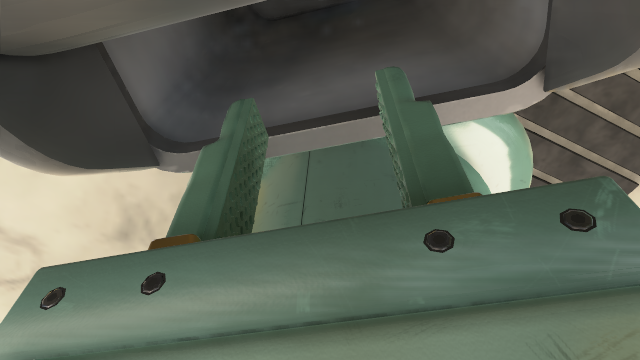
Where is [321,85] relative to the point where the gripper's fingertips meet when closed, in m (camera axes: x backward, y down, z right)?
(-0.188, -0.056, 0.002)

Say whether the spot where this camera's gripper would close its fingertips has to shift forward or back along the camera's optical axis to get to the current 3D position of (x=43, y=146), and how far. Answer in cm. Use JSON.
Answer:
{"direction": "forward", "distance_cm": 3.0}

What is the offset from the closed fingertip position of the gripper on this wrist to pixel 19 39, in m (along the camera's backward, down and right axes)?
(0.000, -0.027, -0.121)

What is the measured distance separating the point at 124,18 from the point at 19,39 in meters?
0.044

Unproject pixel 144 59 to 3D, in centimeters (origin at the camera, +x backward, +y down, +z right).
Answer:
(-30.0, -9.8, -14.2)

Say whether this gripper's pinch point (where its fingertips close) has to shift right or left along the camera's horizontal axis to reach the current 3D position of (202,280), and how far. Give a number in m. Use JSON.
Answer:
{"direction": "left", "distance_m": 0.020}

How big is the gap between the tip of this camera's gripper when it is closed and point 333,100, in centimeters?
16.1

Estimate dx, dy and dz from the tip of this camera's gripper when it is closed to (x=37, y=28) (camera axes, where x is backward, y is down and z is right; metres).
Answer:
(0.006, -0.029, -0.109)

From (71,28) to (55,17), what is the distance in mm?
10

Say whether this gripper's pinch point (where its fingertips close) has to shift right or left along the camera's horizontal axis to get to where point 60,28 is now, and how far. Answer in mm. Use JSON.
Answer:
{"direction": "left", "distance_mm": 102}

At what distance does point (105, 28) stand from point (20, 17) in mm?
29

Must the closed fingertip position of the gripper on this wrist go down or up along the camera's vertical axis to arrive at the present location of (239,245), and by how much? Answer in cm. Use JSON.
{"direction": "down", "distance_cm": 4.2}

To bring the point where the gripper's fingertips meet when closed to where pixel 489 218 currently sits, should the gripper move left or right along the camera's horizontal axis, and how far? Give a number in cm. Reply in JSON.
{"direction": "right", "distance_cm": 2.8}

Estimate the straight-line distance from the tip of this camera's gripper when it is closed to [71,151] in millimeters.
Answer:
140

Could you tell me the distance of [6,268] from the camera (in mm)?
954

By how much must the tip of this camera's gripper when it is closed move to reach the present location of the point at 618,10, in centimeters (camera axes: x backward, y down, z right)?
(-0.9, -4.3, 12.8)

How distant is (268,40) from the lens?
1.647ft

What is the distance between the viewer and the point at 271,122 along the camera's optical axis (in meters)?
0.300

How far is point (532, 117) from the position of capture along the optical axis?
0.670m

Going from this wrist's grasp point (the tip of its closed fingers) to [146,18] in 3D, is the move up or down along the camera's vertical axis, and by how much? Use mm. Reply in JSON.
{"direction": "up", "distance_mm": 37}
